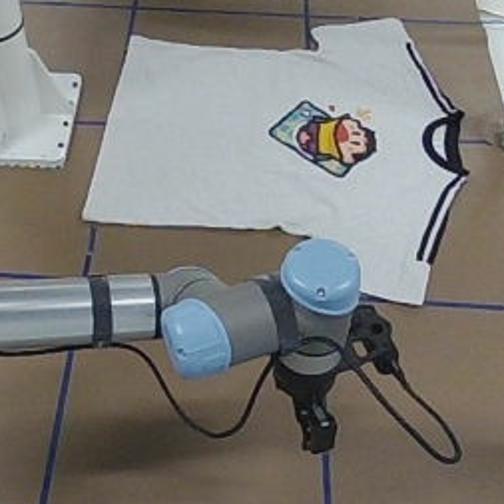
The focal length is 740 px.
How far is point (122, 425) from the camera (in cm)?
110.1
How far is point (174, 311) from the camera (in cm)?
70.3
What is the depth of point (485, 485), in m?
1.051
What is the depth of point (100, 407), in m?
1.119
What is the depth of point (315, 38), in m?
1.645
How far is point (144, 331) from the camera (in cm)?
80.5
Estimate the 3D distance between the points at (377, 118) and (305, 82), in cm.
17.4
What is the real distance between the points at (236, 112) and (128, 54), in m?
0.300
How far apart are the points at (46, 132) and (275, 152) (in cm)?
45.2
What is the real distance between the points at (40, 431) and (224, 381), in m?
0.289
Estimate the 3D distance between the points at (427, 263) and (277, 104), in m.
0.477
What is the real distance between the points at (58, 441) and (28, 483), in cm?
7.4
